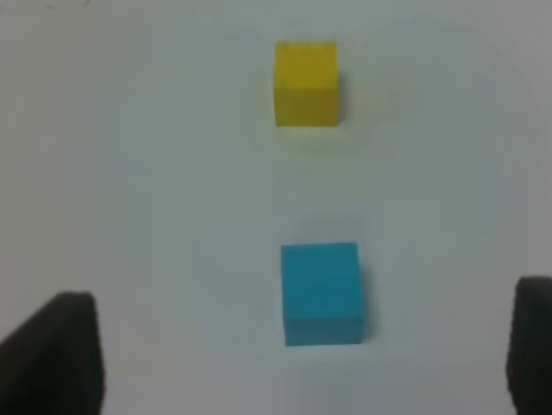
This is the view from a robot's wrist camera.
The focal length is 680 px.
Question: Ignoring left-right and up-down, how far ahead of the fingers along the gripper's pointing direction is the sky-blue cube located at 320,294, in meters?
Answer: 0.186 m

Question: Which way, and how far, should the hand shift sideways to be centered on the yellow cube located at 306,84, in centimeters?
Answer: 2.6 cm to the right

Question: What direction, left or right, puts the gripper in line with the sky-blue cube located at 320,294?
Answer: right

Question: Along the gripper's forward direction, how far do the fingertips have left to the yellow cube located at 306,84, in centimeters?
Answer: 30.8 cm

